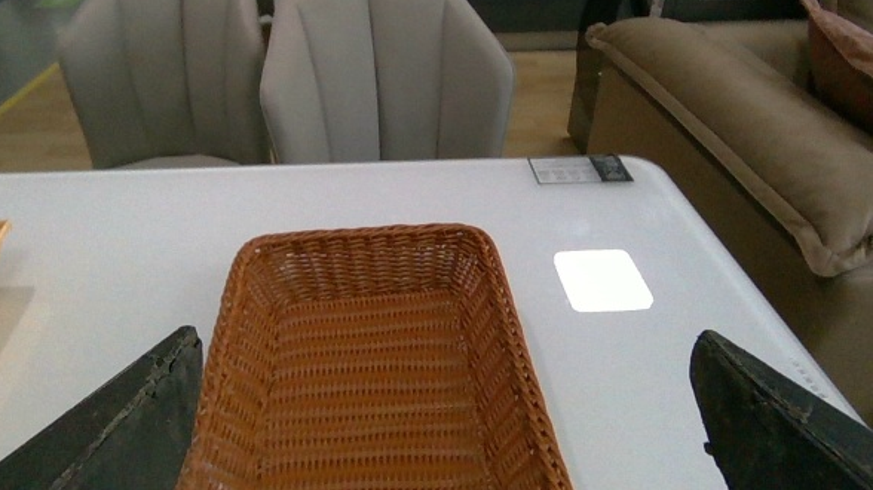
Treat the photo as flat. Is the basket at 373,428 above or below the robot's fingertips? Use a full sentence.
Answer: The basket at 373,428 appears below the robot's fingertips in the photo.
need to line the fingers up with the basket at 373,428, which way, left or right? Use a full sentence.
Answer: To center on the basket at 373,428, the arm must translate left.
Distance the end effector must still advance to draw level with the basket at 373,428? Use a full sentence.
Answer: Projected onto the approach axis, the distance from the fingertips to the basket at 373,428 comes to 23.8 cm.
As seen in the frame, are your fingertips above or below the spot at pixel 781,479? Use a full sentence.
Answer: In the frame, the fingertips are above the spot at pixel 781,479.
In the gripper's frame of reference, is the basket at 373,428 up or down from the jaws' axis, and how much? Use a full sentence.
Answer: From the hand camera's perspective, the basket at 373,428 is offset from the gripper centerline by 30.6 cm down.
